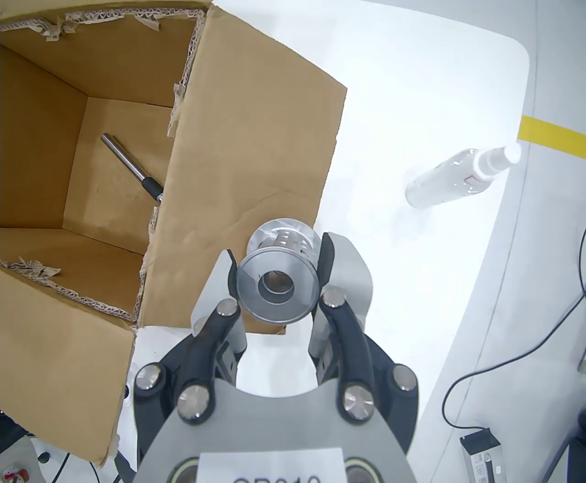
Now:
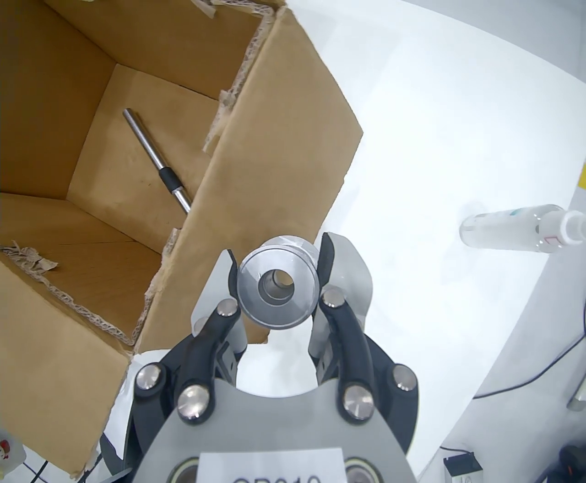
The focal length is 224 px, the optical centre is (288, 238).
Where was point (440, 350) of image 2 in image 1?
[406, 311]
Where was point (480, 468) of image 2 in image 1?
[497, 443]
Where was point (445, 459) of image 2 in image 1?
[461, 438]
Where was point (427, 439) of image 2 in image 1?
hidden
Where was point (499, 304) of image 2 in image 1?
[456, 260]
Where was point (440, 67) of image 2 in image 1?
[368, 49]
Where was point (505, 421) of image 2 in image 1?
[516, 391]
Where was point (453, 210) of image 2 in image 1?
[398, 177]
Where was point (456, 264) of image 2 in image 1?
[407, 226]
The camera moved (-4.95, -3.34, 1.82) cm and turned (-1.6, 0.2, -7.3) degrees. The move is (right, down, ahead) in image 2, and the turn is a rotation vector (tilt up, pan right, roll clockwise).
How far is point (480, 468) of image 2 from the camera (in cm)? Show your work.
In image 1: (497, 443)
Lens distortion: too large to triangulate
Estimated depth ~ 72.0 cm
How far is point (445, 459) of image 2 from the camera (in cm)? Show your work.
In image 1: (461, 438)
Lens distortion: too large to triangulate
Estimated depth ~ 78.7 cm
